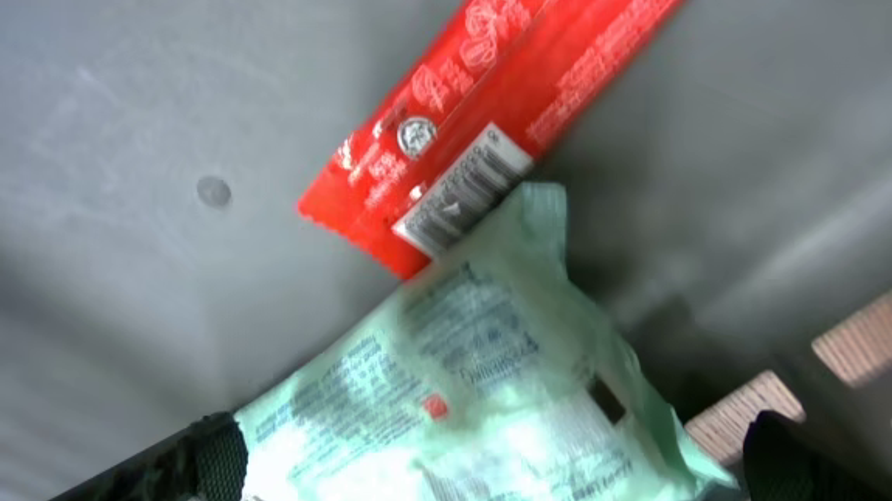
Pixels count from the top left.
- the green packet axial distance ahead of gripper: 11 mm
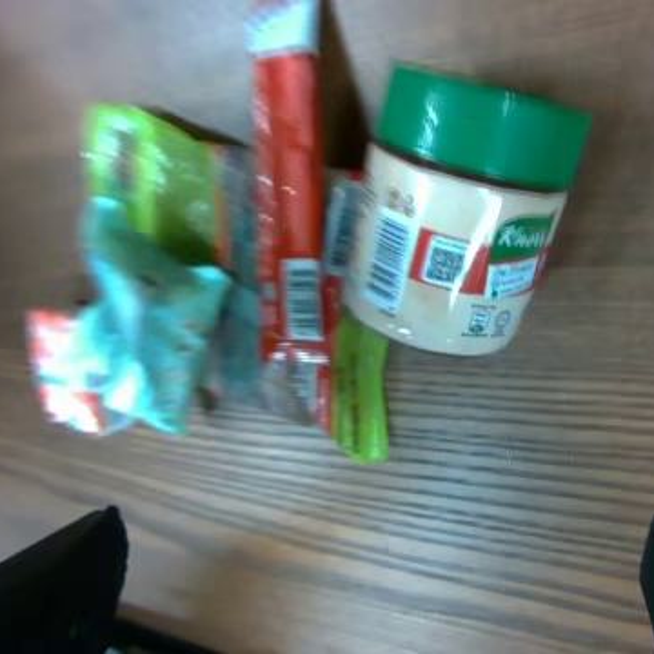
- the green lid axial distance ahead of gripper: 100 mm
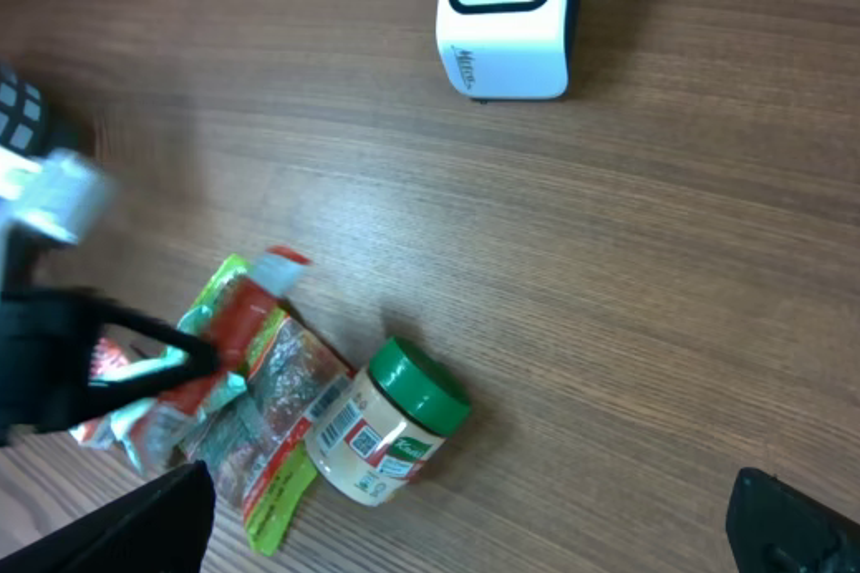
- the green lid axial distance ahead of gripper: 177 mm
